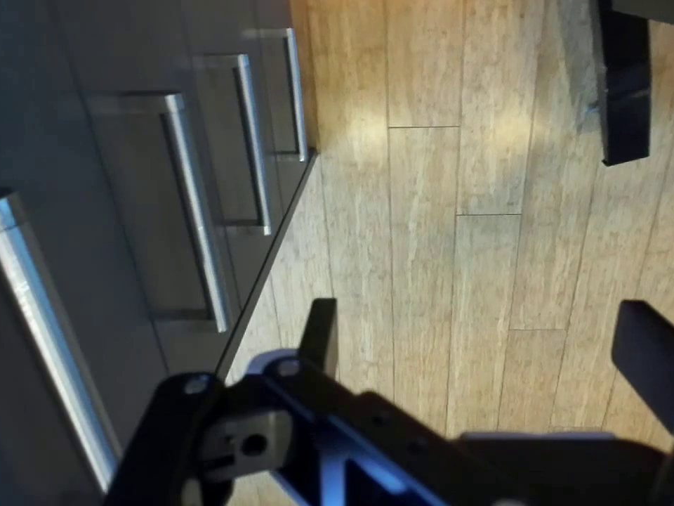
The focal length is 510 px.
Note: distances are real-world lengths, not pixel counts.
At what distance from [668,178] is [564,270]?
272 millimetres

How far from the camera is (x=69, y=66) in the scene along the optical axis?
0.869 feet

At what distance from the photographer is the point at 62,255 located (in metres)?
0.259

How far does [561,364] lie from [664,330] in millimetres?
1210

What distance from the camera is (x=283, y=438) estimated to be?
0.117m

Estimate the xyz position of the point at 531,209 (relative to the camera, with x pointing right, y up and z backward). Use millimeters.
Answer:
(401, 89, -1038)

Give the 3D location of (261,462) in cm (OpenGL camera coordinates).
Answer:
(-1.7, -4.7, -11.6)

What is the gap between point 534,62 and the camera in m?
0.907

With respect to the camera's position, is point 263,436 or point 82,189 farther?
point 82,189

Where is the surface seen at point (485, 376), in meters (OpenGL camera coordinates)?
(0.370, -0.307, -1.256)

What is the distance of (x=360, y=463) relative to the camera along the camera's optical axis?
0.286 feet

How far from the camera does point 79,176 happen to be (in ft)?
0.893

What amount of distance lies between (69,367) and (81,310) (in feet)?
0.239

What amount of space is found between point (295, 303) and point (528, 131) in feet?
2.059

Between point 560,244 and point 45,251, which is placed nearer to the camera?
point 45,251

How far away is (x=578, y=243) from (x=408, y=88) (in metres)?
0.488

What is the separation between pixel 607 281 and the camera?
109.8cm

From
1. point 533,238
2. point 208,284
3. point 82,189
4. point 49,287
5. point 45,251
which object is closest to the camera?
point 49,287

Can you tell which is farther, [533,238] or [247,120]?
[533,238]

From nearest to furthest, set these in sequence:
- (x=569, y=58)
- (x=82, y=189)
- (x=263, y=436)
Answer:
1. (x=263, y=436)
2. (x=82, y=189)
3. (x=569, y=58)

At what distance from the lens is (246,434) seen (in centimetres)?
11.4

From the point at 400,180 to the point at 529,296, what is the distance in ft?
1.326

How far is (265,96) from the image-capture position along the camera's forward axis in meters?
0.636
